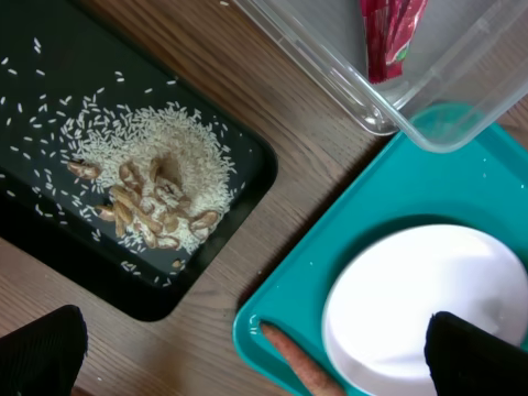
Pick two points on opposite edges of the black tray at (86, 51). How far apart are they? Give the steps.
Real size ≈ 18.9 cm
Edges: (3, 235), (124, 39)
Size in the image = √((124 - 3)² + (235 - 39)²) = 230 px
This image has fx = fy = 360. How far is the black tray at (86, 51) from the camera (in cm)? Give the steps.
Depth = focal length · real size / size in the image = 360 · 18.9 / 230 = 29.6 cm
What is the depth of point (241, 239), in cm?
32.5
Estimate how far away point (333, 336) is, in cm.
34.3
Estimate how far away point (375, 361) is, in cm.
35.4
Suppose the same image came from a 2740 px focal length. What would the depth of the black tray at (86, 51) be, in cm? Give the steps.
Depth = focal length · real size / size in the image = 2740 · 18.9 / 230 = 225.2 cm
